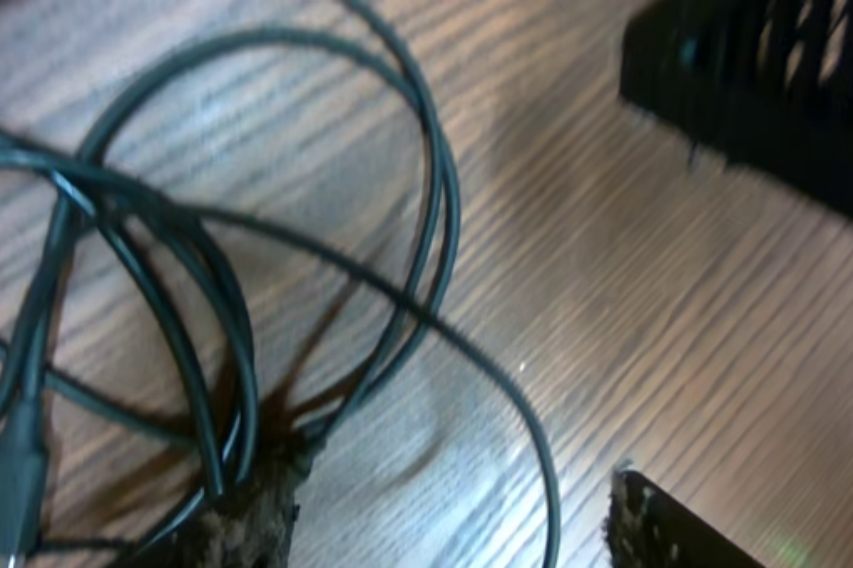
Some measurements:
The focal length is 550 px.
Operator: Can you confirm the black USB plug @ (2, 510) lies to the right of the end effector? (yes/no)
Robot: no
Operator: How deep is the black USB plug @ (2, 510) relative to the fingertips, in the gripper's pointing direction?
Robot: 22 mm
